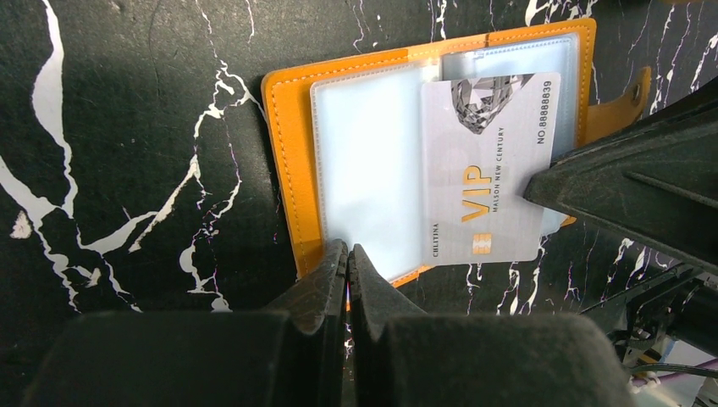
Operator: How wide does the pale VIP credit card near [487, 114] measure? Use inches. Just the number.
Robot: 2.1
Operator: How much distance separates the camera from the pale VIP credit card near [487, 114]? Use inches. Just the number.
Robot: 5.7
